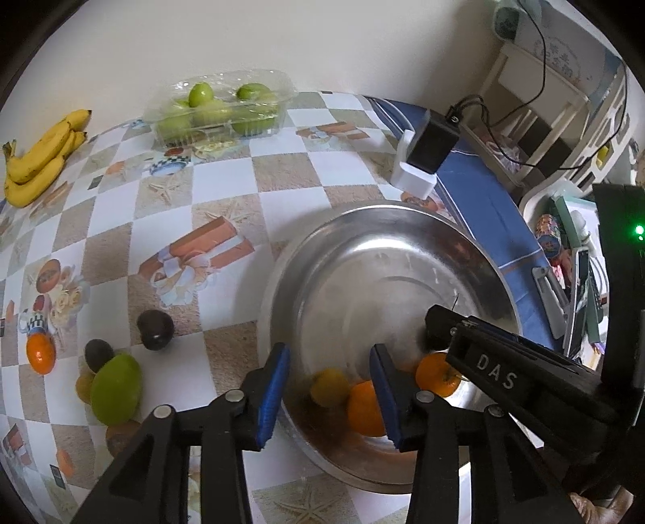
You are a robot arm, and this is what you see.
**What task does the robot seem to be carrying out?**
Sorting fruit into a bowl

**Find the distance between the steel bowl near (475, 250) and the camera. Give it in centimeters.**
21 cm

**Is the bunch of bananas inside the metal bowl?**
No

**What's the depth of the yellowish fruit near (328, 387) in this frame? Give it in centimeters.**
15 cm

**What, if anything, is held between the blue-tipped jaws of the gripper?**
Nothing

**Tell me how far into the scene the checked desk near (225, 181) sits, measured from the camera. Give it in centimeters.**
22 cm

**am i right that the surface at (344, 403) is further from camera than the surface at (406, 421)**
Yes

